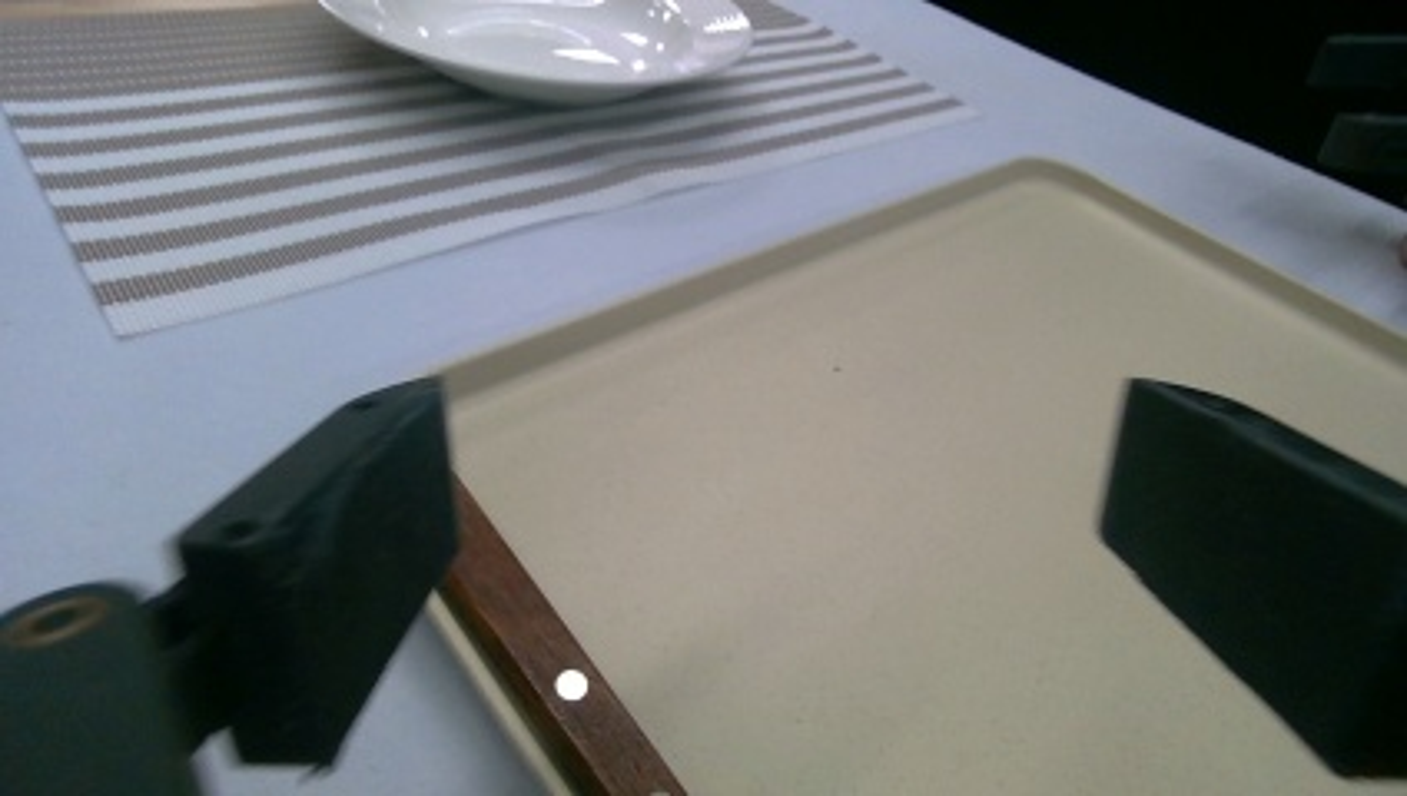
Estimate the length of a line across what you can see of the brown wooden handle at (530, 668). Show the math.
Real size ≈ 1.5 cm
Edges: (508, 685), (572, 638)
Size in pixels = √((572 − 508)² + (685 − 638)²) = 79 px
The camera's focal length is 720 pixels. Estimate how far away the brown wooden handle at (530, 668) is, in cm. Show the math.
Depth = focal length × real size / size in pixels = 720 × 1.5 / 79 = 13.7 cm
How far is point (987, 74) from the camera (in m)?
0.501
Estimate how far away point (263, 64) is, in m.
0.324
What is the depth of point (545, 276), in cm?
25.1
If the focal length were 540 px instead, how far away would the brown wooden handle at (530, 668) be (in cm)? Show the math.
Depth = focal length × real size / size in pixels = 540 × 1.5 / 79 = 10.3 cm
